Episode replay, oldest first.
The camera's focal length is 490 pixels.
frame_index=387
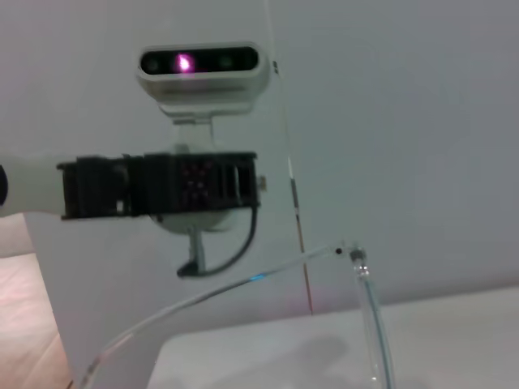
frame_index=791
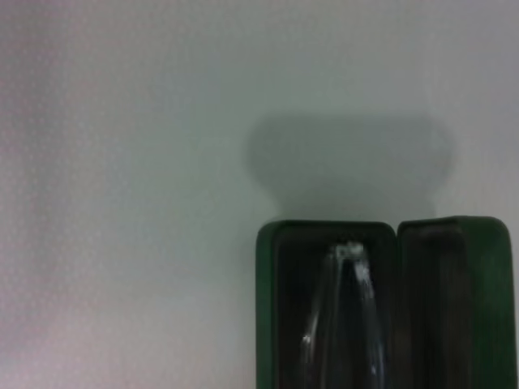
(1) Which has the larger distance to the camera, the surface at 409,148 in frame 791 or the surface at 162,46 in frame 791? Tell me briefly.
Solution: Probably the surface at 409,148 in frame 791.
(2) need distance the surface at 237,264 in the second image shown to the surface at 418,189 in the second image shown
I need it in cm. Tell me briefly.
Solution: About 9.8 cm, straight-line.
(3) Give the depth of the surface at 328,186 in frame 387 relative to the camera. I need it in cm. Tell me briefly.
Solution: About 71.4 cm.
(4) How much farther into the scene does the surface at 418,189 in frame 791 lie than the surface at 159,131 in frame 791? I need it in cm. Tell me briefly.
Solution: By about 3.6 cm.
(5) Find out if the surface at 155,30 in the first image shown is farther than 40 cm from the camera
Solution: Yep.
